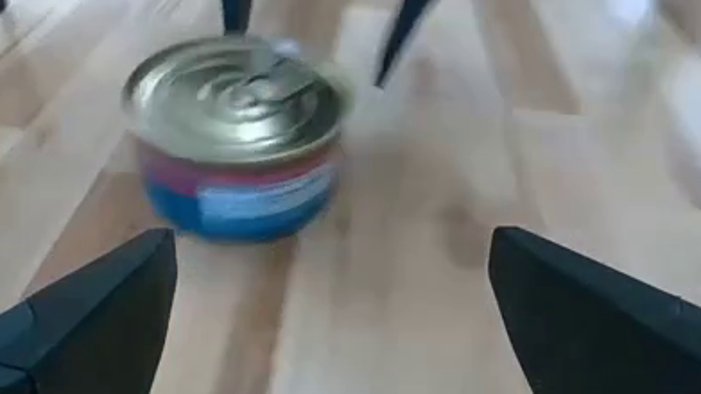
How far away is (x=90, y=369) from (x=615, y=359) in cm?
6.6

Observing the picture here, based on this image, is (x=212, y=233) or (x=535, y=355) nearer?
(x=535, y=355)

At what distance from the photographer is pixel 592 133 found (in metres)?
0.292

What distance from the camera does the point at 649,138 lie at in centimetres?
29.3

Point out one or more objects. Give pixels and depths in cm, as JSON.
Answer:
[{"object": "tin", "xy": [235, 151], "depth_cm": 18.8}]

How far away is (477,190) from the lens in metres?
0.250

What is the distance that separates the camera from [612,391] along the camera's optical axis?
80mm

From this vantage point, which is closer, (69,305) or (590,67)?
(69,305)

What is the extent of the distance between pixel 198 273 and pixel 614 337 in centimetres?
15.1

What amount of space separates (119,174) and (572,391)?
19.6 cm

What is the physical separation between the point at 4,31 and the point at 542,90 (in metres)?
0.302

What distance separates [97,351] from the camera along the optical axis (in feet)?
0.233

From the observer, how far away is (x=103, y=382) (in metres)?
0.073

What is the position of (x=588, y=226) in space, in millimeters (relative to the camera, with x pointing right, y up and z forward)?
(93, -11, 242)

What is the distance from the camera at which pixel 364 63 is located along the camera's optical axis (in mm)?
320

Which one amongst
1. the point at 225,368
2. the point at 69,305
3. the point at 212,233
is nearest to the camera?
the point at 69,305

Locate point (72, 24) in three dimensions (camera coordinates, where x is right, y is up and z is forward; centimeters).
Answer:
(-16.4, 10.2, 32.1)

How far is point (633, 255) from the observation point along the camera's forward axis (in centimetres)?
23.3
